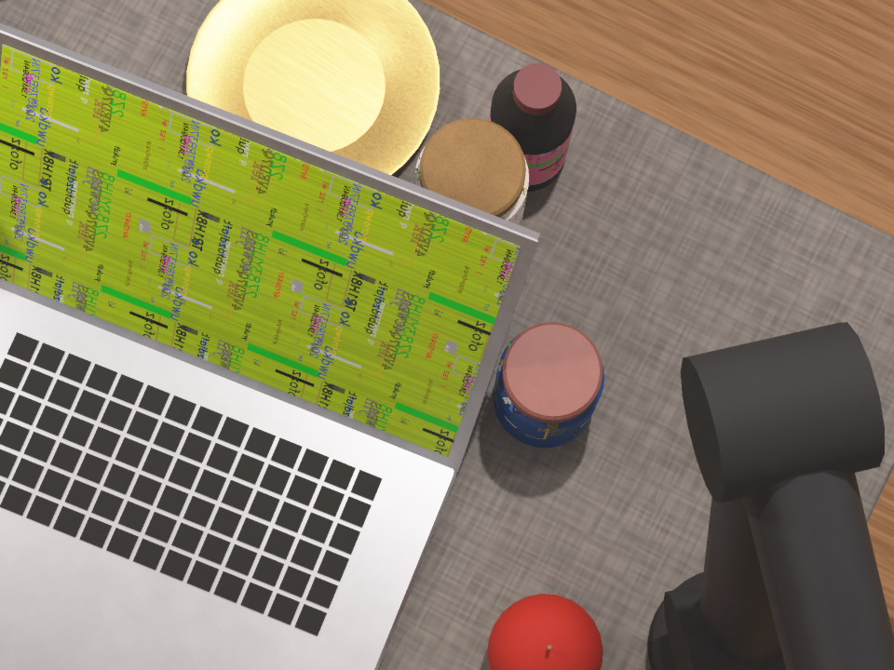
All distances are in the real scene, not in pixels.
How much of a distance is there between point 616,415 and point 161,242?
0.325 m

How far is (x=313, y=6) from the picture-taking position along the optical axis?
1.445 metres

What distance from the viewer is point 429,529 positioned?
1.362 m

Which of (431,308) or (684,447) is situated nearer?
(431,308)

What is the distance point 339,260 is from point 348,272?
0.033ft

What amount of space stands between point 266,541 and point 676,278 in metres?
0.329

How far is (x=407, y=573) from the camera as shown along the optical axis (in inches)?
53.34

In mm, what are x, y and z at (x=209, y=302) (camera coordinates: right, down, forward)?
(-153, -21, 1338)

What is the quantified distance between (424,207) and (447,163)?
75 mm

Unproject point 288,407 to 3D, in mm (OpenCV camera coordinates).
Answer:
(-105, 48, 1378)

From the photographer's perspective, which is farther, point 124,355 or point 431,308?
point 124,355

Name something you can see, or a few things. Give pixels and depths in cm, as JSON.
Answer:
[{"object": "plate", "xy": [322, 73], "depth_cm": 143.8}, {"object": "laptop", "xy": [222, 378], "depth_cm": 138.1}]

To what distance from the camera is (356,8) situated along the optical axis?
1.442 meters

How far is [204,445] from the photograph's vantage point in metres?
1.370

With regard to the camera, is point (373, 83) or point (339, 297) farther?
point (373, 83)

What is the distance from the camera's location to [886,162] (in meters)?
2.179

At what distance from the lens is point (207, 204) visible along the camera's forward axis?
4.200 feet

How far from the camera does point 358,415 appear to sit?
1364 mm
